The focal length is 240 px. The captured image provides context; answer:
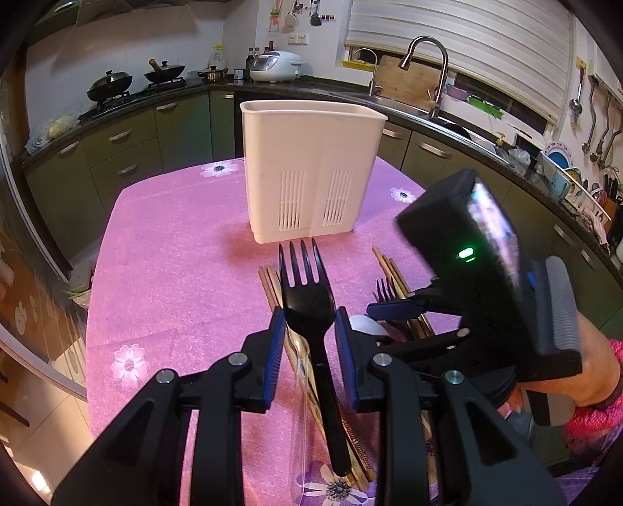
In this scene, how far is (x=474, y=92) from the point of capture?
860 mm

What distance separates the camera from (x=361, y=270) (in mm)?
270

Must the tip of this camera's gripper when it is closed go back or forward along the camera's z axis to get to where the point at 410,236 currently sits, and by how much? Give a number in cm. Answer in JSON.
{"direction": "back", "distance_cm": 4.1}

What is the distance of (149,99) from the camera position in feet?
2.995

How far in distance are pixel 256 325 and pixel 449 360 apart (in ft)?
0.530

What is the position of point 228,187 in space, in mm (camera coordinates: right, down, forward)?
(-132, -112, 369)

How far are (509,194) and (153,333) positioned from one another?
0.976 m

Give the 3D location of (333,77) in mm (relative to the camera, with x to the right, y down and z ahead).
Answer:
(158, -1165, 1246)

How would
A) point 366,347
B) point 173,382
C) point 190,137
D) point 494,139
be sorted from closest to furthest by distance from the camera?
point 173,382 → point 366,347 → point 494,139 → point 190,137

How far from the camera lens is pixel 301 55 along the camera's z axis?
1.240m

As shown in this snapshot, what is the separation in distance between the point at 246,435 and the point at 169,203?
33.6 centimetres

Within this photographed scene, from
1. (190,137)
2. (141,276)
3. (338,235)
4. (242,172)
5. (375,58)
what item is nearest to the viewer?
(141,276)

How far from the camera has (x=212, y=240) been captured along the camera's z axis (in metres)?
0.278

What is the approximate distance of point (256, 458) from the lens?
0.126m

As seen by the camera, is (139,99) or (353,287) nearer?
(353,287)

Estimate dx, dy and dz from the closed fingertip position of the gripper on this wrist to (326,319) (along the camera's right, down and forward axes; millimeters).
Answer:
(9, -2, -9)

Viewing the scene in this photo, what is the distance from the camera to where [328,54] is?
45.48 inches

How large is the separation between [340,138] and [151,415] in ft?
0.780

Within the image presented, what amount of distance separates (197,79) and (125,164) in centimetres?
87.9

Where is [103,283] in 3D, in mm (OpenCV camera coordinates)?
(-248, 34, 208)

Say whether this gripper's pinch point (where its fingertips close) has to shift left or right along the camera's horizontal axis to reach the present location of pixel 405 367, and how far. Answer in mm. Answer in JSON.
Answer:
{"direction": "right", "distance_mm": 34}

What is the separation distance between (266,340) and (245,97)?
54.33 inches

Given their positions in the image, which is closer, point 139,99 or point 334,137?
point 334,137

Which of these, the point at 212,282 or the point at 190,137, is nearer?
the point at 212,282

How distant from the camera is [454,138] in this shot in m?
0.635

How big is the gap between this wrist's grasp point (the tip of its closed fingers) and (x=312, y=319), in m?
0.009

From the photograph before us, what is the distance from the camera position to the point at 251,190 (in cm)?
23.1
